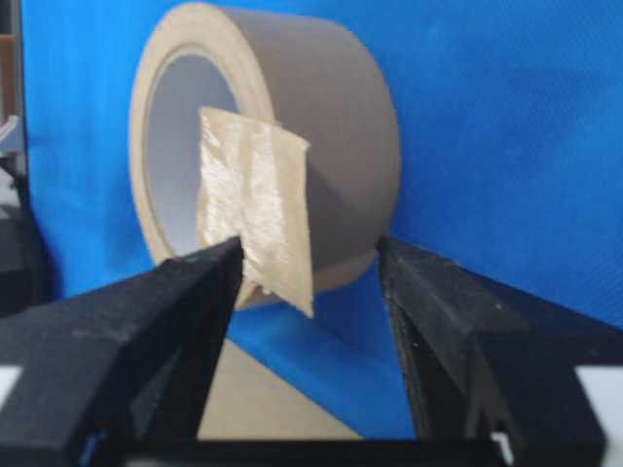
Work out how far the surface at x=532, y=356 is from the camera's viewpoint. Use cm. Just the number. 7.3
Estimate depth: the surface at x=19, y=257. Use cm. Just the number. 49.3
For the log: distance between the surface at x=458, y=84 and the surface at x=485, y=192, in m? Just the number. 0.032
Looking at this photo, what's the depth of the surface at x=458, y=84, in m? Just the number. 0.175
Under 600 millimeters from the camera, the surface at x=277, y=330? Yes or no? Yes
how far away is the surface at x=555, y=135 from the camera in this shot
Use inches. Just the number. 6.1
